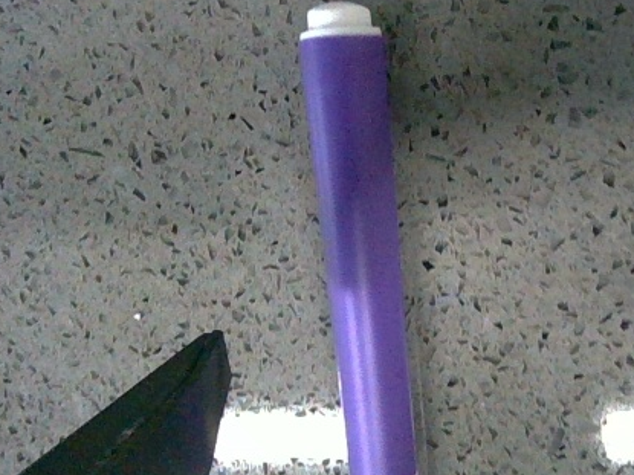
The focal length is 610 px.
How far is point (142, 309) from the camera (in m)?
0.139
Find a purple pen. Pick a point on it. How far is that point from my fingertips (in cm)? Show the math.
Where the fingertips would meet: pixel (464, 357), depth ~ 10.2 cm
Purple pen: pixel (341, 48), depth ~ 10.6 cm
Forward = object depth - fingertip depth = 10.6 - 10.2 = 0.4 cm
Right of the fingertips ~ -2.1 cm
Down from the fingertips ~ -5.3 cm
Total distance = sqrt(forward**2 + right**2 + down**2) = sqrt(0.4**2 + (-2.1)**2 + (-5.3)**2) = 5.7 cm
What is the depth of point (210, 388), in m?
0.093
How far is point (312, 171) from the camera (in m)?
0.126
